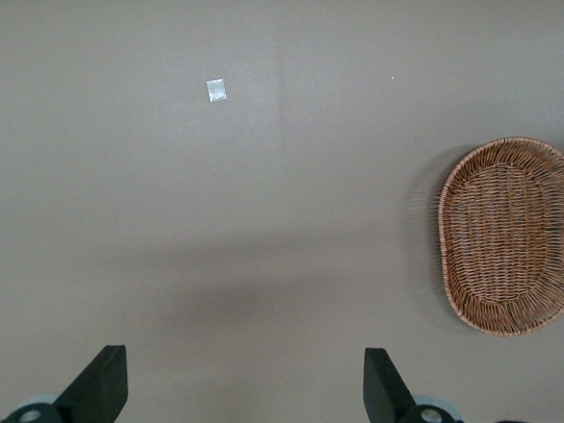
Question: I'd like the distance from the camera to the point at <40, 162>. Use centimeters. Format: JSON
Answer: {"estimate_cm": 57.2}

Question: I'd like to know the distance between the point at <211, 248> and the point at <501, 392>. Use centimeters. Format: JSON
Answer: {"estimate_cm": 52.0}

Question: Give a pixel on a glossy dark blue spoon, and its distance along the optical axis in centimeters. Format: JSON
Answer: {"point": null, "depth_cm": null}

